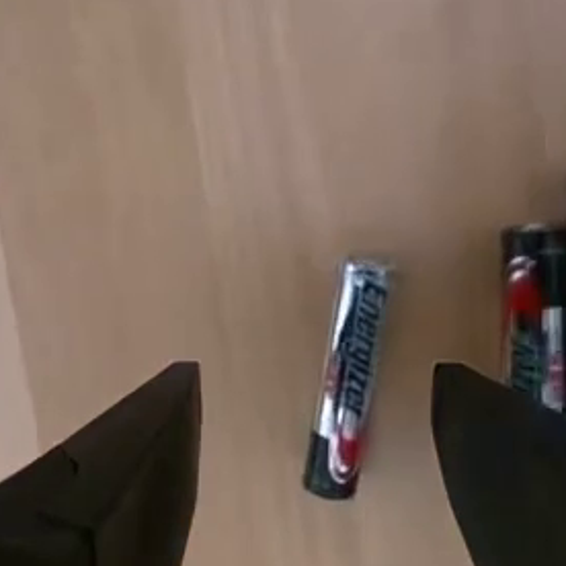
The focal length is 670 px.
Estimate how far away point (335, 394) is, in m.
0.117
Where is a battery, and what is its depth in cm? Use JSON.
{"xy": [333, 466], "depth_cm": 11.8}
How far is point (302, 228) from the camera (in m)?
0.119
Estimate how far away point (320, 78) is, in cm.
11.4
